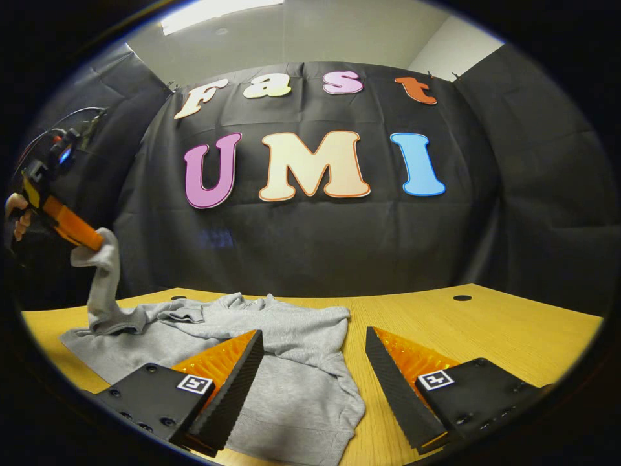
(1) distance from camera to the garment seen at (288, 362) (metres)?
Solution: approximately 0.230 m
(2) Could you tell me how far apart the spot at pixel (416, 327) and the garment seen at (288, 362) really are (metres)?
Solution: approximately 0.266 m
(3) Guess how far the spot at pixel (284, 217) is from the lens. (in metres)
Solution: approximately 0.675 m
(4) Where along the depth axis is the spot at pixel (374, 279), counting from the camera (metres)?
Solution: approximately 0.634 m
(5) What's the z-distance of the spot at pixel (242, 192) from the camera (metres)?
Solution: approximately 0.699 m
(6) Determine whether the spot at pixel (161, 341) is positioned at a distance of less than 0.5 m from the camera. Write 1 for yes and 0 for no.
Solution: 1
